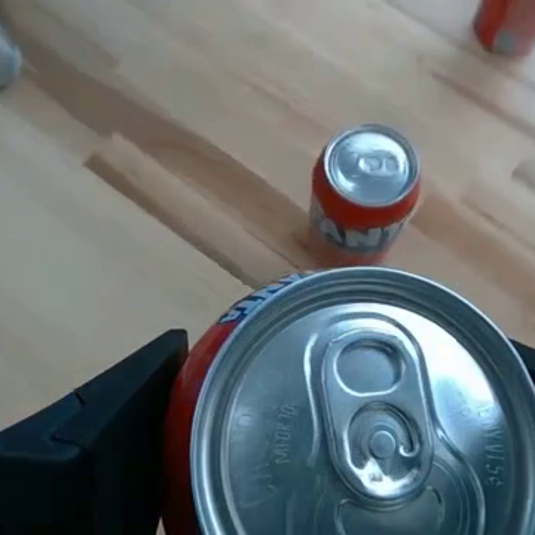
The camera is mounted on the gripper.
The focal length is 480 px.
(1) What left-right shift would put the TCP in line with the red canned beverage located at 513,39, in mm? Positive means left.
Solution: -181
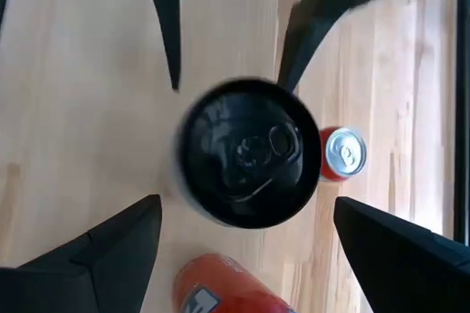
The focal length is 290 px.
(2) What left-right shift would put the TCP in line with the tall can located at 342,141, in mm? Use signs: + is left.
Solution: -117
